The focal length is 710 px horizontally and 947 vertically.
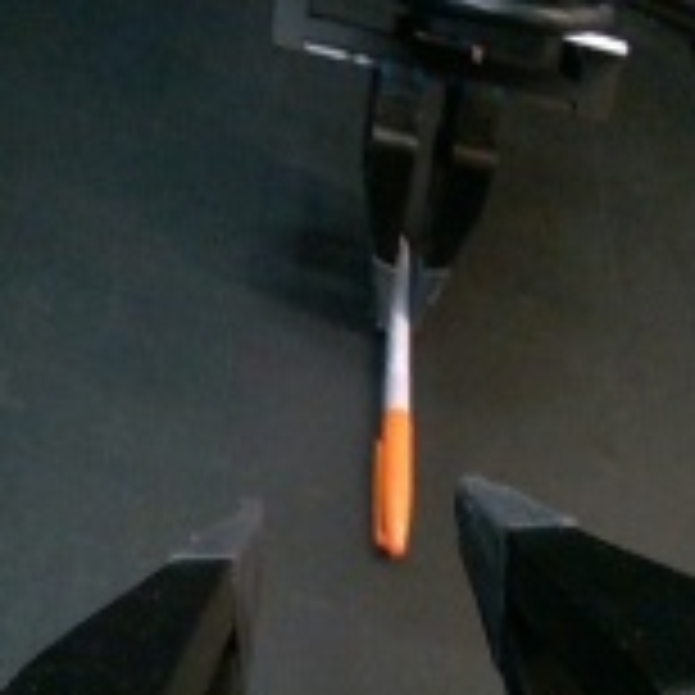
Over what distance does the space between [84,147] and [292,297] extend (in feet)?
0.426

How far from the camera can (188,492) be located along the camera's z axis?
0.313 metres

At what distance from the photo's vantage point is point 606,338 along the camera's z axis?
0.429m

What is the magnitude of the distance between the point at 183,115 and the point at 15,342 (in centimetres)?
15.0

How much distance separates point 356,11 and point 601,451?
0.710ft

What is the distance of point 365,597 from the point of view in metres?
0.313

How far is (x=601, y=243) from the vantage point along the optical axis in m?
0.470

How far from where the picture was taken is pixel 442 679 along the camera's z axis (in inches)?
12.02

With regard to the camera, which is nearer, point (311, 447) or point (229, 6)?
point (311, 447)

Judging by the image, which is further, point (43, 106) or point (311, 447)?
point (43, 106)

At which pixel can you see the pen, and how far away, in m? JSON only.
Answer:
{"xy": [397, 402], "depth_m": 0.349}

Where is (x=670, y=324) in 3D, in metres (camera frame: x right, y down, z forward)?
(0.204, -0.010, 0.450)

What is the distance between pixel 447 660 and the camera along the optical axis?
309 millimetres

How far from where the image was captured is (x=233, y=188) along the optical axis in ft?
1.331

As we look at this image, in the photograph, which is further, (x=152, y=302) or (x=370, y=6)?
(x=152, y=302)

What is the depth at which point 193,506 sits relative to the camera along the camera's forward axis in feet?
1.019

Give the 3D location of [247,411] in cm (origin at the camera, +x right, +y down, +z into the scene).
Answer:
(-4.8, 2.3, 34.1)

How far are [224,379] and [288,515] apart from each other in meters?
0.061
